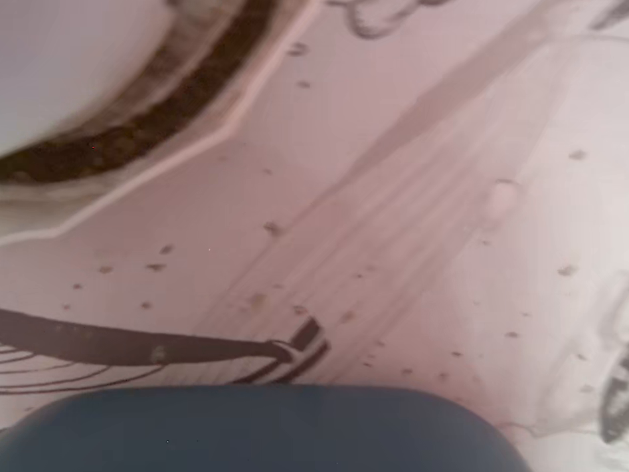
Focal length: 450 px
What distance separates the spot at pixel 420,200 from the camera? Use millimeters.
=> 104 millimeters
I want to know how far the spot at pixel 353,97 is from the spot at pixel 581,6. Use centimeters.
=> 5 centimeters
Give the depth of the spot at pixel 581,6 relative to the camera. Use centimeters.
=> 10 centimeters
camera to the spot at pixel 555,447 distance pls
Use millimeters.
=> 113 millimeters
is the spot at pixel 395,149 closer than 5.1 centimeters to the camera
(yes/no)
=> no
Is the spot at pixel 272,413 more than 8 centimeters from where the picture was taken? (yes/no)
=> yes
